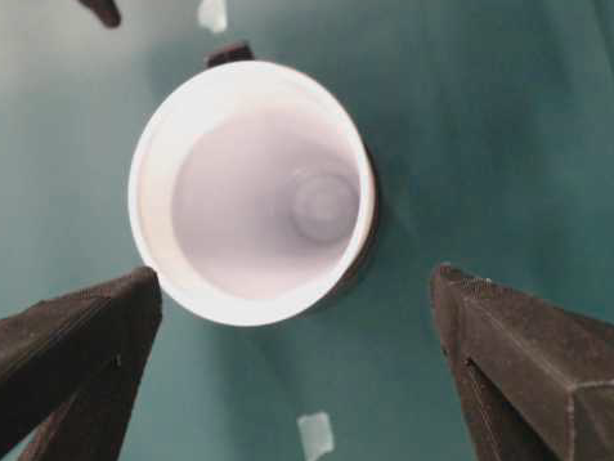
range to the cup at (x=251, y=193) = 314 mm
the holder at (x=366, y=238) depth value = 260 mm
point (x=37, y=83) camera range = 364 mm
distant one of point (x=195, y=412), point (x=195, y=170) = Point (x=195, y=412)
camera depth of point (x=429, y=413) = 326 mm
